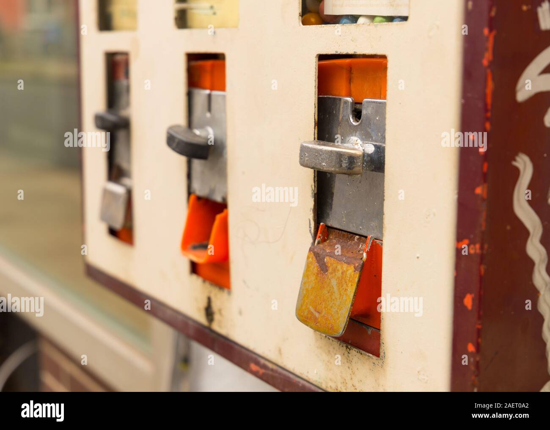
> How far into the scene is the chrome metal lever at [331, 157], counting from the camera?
60.7 cm
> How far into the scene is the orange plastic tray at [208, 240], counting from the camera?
76.7 cm
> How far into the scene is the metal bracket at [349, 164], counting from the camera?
60.3 cm
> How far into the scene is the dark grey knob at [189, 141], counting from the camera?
71.9 cm
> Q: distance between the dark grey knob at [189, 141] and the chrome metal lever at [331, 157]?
14.3 cm
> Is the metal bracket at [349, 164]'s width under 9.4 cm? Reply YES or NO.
YES
